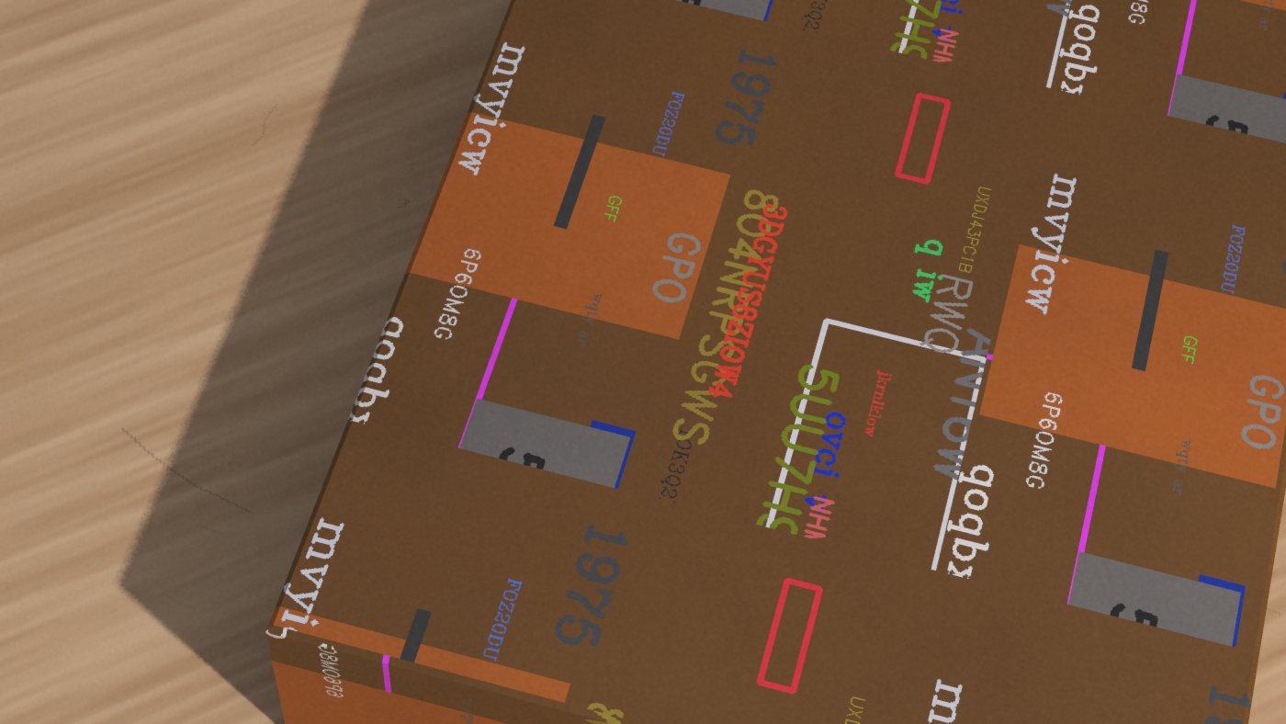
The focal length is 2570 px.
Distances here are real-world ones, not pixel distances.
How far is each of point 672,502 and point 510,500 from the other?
22mm

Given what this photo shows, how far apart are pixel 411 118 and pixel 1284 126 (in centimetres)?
13.7

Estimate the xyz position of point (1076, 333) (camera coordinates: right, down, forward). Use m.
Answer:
(0.060, -0.004, 0.358)

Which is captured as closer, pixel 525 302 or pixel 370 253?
pixel 525 302

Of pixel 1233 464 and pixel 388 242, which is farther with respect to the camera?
pixel 388 242

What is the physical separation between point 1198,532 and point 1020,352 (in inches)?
1.39

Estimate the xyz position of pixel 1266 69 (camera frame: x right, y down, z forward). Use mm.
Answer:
(93, -44, 384)

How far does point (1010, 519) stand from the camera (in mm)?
342

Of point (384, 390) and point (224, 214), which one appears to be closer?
point (384, 390)

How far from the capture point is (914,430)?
34.9 cm

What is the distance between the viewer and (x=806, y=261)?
1.191 feet

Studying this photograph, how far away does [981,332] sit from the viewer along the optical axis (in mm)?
358

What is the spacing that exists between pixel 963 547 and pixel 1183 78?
0.088 meters

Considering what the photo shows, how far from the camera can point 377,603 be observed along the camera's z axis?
0.332 meters

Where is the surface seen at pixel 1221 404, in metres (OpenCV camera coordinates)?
(0.080, 0.006, 0.353)

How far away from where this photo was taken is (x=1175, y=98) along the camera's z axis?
0.380 metres

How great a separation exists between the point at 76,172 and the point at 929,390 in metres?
0.145

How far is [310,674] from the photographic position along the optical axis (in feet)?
1.111

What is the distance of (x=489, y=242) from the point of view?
0.363 meters

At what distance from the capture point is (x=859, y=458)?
0.346 m

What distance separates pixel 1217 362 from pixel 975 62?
0.060 m
